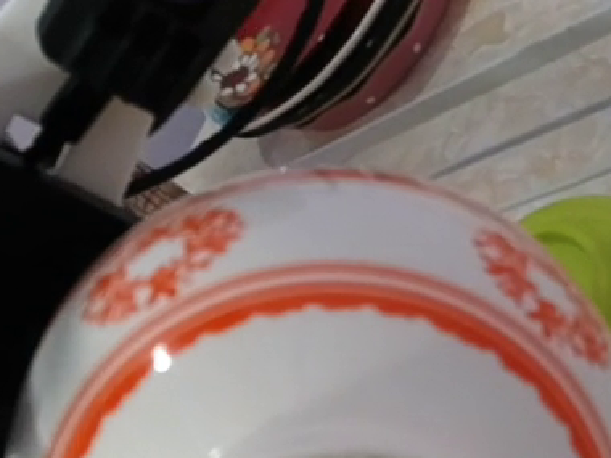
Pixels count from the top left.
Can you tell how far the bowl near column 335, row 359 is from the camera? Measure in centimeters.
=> 9.6 cm
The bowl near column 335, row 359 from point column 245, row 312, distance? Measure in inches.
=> 0.5 in
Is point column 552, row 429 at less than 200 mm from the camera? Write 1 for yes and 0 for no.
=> 1
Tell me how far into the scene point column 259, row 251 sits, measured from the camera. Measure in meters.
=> 0.108 m
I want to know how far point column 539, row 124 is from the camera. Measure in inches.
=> 16.0 in
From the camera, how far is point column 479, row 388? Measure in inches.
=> 3.8 in
